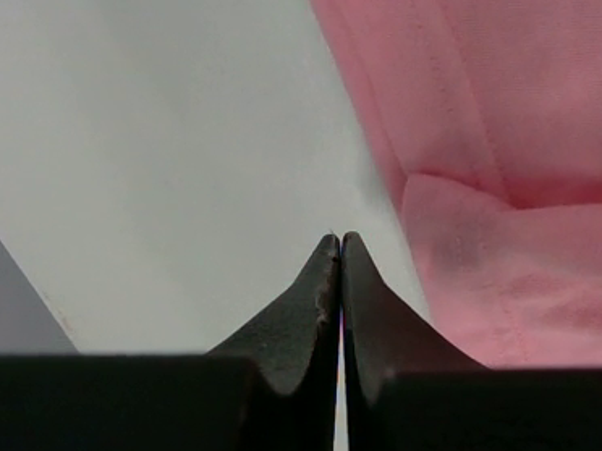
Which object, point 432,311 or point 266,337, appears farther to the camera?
point 432,311

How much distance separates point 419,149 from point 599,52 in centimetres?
4.5

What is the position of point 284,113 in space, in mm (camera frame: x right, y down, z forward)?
(-4, -28, 160)

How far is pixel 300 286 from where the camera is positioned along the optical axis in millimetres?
113

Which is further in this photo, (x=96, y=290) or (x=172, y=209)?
(x=96, y=290)

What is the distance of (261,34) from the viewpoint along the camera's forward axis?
14.9 centimetres

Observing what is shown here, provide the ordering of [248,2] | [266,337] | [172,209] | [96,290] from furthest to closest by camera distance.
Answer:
[96,290] > [172,209] > [248,2] > [266,337]

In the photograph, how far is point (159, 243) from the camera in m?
0.220

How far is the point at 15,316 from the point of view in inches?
12.39

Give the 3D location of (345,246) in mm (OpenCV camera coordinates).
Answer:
(10, 4, 139)

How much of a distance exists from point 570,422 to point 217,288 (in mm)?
191

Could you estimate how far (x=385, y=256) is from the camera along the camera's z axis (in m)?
0.171

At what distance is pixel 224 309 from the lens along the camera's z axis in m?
0.224

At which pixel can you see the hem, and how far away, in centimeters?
(463, 214), 14.0 centimeters

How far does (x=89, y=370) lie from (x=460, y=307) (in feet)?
0.426

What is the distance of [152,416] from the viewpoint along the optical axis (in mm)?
34

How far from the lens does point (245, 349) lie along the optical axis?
0.084m

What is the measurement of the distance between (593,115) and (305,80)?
0.066 m
